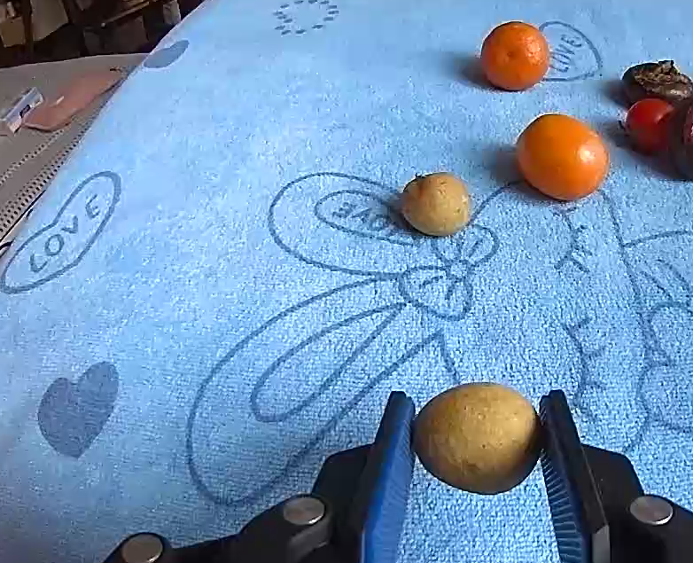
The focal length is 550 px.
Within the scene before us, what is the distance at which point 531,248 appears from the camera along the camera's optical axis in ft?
0.68

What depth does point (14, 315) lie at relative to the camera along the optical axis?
0.21m

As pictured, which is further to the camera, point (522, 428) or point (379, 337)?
point (379, 337)

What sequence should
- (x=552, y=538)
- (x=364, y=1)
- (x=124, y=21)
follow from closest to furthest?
(x=552, y=538) → (x=364, y=1) → (x=124, y=21)

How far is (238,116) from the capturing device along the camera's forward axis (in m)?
0.29

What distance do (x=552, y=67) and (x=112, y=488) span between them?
0.32m

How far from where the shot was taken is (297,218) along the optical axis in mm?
234

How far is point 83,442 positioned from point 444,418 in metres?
0.13

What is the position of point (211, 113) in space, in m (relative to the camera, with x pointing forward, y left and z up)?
(0.298, 0.081, 0.094)

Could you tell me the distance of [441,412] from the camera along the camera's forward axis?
11.0cm

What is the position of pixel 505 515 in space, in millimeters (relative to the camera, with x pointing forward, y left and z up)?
(140, -42, -67)

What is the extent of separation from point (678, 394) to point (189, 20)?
16.67 inches

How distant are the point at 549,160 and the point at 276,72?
188 millimetres

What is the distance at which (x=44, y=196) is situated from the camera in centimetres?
27.4

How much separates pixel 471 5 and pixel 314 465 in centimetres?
34.5

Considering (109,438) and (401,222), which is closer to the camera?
(109,438)

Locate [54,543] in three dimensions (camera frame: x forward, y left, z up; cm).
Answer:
(14.7, 10.2, -8.4)

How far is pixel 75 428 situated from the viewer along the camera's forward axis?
17.5cm

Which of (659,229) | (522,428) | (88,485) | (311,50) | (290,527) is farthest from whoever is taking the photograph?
(311,50)

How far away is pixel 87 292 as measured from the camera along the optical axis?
0.710ft

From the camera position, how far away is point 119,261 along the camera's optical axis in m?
0.23

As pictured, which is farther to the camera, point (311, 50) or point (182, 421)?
point (311, 50)

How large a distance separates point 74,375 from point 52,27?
129.71 inches
